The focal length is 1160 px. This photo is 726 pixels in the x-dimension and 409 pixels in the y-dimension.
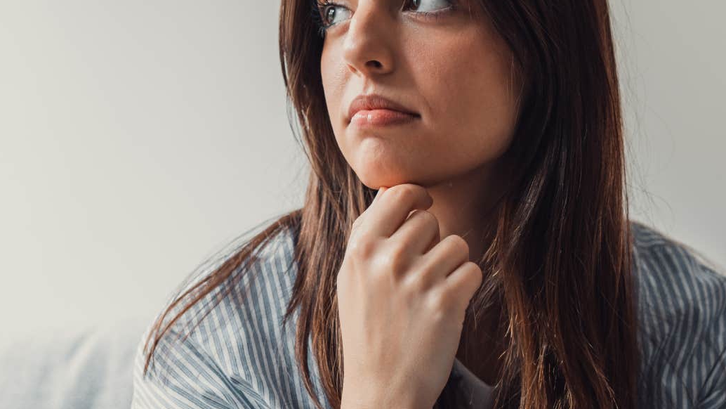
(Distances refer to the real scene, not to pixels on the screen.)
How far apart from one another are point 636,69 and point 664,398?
190cm

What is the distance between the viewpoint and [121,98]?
2.89 m

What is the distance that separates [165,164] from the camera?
114 inches

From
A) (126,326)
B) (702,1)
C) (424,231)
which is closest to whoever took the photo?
(424,231)

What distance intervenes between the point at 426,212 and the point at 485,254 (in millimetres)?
109

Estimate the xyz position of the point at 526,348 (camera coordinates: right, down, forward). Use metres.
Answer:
(0.13, 0.11, 0.89)

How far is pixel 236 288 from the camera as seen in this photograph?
964mm

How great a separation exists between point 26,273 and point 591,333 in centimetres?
227

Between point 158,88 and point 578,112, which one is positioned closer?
point 578,112

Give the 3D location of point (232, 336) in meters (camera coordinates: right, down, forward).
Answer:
(-0.10, 0.11, 0.92)

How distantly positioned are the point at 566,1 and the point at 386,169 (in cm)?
19

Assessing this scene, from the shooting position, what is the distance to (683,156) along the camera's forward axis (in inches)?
112

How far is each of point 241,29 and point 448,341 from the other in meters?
2.18

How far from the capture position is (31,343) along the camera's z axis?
1237 mm

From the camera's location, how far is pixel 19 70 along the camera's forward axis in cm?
290

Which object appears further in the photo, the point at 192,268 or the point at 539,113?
the point at 192,268

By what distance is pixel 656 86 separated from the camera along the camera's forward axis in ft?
9.35

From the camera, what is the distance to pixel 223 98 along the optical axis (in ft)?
9.49

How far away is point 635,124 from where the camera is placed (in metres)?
2.63

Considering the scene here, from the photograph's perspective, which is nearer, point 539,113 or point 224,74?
point 539,113

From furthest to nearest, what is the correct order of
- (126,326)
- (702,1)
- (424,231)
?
(702,1) > (126,326) > (424,231)

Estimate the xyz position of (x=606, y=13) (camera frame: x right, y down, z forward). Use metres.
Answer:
(0.19, -0.15, 0.92)

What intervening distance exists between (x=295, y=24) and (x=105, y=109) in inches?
80.5
